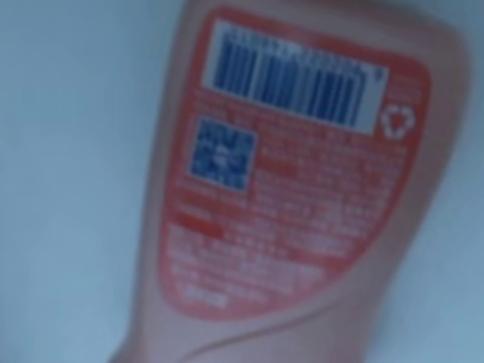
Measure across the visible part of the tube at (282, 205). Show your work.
Real size ~ 5.3 cm
Edges: (148, 179), (415, 232)
Apparent size = sqrt((415 - 148)**2 + (232 - 179)**2) = 272 px
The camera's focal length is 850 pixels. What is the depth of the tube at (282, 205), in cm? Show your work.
Depth = focal length * real size / apparent size = 850 * 5.3 / 272 = 16.6 cm
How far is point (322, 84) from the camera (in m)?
0.155
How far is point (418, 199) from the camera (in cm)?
16.0
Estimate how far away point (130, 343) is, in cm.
17.1
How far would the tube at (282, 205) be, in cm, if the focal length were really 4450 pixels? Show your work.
Depth = focal length * real size / apparent size = 4450 * 5.3 / 272 = 86.7 cm
